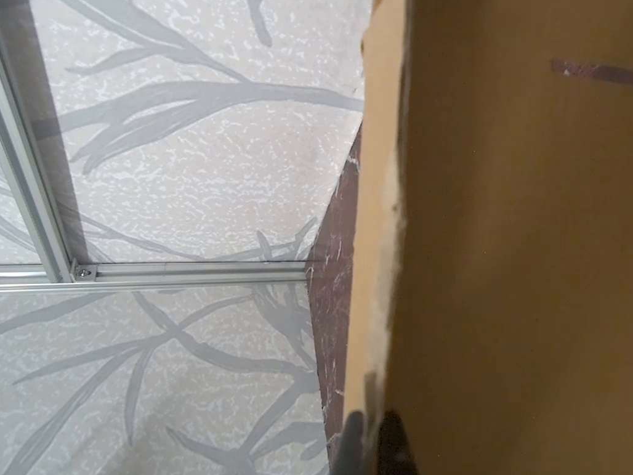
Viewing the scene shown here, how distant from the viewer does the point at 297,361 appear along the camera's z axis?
78.2cm

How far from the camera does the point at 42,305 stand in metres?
0.741

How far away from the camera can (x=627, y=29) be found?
0.404 feet

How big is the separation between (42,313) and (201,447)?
1.059 feet

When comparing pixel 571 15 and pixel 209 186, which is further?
pixel 209 186

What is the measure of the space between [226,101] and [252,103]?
31 millimetres

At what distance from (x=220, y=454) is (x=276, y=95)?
1.669 ft

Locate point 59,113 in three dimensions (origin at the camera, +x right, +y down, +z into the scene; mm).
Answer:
(-293, -138, 512)

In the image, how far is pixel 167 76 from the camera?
19.18 inches

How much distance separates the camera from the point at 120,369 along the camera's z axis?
0.720m

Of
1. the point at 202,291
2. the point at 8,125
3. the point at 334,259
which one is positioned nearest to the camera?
the point at 8,125

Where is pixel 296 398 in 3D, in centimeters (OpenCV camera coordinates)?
(-2.8, 25.3, 75.0)

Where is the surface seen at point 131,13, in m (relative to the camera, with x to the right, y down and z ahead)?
(-0.183, -0.212, 0.426)

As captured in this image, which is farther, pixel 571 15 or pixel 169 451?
pixel 169 451

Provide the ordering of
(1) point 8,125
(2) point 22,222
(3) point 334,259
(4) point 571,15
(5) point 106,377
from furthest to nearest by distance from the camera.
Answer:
1. (5) point 106,377
2. (2) point 22,222
3. (3) point 334,259
4. (1) point 8,125
5. (4) point 571,15

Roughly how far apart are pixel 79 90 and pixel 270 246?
389 mm

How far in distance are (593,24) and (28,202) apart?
0.631 meters

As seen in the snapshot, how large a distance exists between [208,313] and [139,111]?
378 millimetres

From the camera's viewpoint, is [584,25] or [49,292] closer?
[584,25]

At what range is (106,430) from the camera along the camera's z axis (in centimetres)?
67.7

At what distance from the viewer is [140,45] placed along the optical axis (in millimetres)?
453

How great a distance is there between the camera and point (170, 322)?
770 mm

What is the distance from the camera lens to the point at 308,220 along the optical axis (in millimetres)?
744
